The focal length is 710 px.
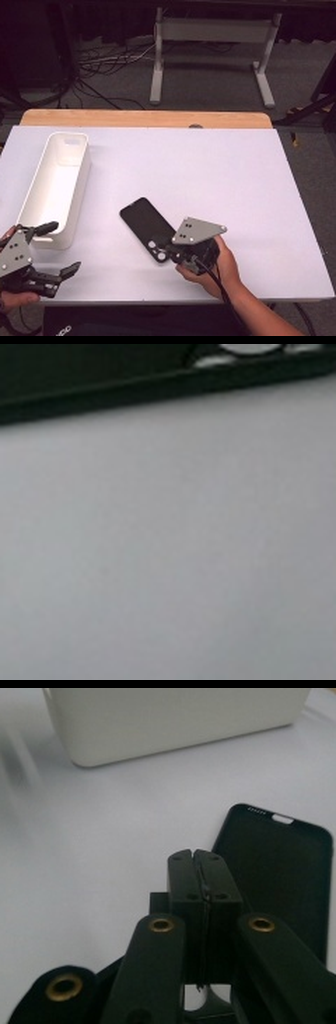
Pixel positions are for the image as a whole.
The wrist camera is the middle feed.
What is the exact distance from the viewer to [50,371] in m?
0.28

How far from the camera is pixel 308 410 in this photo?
27.0 centimetres

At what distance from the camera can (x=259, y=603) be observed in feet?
0.70

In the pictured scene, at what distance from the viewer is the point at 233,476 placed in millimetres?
247

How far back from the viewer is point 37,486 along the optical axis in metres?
0.24

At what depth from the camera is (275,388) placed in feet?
0.91

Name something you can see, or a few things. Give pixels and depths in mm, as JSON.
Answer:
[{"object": "phone", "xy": [142, 345], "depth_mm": 295}]

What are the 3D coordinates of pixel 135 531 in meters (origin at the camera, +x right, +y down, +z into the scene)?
(-0.011, 0.006, 0.231)

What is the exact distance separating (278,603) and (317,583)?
0.045ft

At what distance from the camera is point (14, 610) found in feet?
0.69

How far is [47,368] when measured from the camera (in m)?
0.29

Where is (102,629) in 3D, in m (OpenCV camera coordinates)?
(-0.020, 0.033, 0.208)
